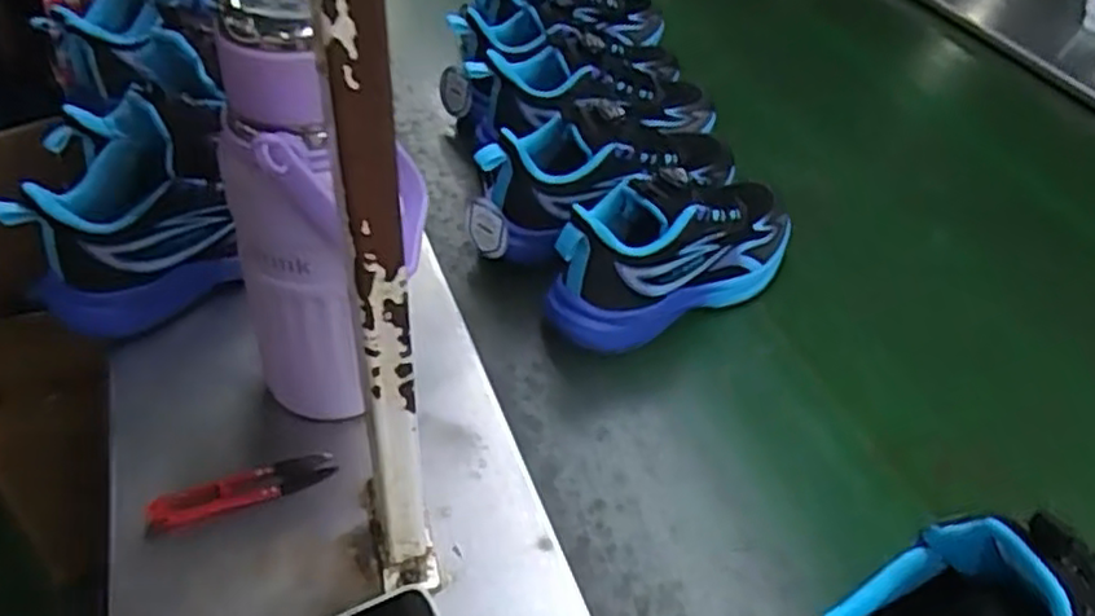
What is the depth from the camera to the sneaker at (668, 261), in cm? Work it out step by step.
Edges: (544, 315), (787, 214)
Actual span across the view ≈ 20.3 cm
Span in pixels = √((787 - 544)² + (315 - 214)²) = 263 px
Focal length ≈ 840 px
Depth = focal length × actual span / span in pixels = 840 × 20.3 / 263 = 64.8 cm
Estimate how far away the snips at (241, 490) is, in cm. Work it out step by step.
Edges: (145, 519), (336, 464)
Actual span across the view ≈ 11.5 cm
Span in pixels = √((336 - 145)² + (519 - 464)²) = 199 px
Depth = focal length × actual span / span in pixels = 840 × 11.5 / 199 = 48.5 cm
